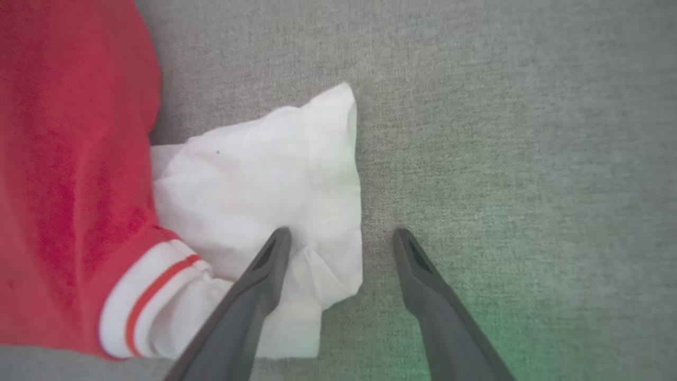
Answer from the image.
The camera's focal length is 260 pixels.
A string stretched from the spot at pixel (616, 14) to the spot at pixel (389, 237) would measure 12.4 cm.
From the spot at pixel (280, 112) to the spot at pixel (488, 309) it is 10.1 cm.
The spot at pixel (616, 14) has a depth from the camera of 9.5 cm.
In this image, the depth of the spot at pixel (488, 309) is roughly 8.9 cm.
